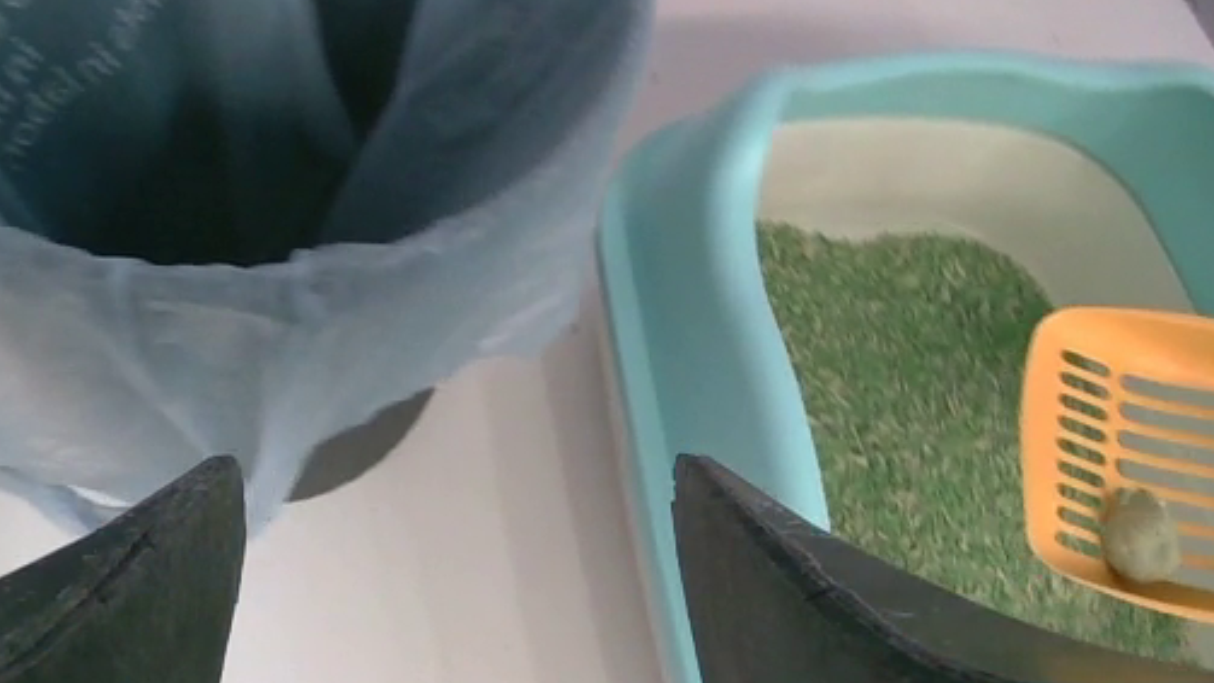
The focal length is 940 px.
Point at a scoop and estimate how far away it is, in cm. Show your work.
Pixel: (1135, 462)
Edge pixels: (1127, 307), (1127, 599)
Apparent span = 599 - 307 = 292 px
Physical span ≈ 10.2 cm
Distance from the camera = focal length · physical span / apparent span = 940 · 10.2 / 292 = 32.8 cm
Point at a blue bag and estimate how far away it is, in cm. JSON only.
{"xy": [174, 95], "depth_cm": 38.9}
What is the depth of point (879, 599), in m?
0.088
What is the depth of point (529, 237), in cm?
23.8
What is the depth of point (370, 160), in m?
0.382
